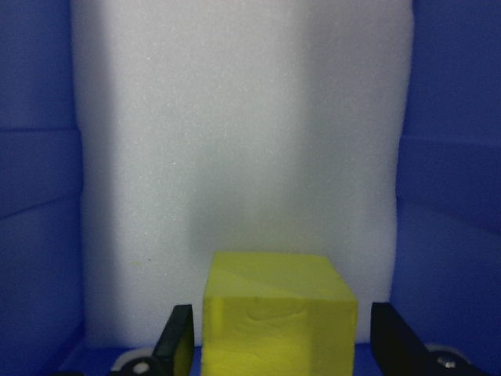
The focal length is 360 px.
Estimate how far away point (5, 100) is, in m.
0.134
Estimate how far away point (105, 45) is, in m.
0.181
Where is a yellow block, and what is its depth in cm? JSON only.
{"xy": [278, 312], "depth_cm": 14.1}
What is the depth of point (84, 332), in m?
0.199
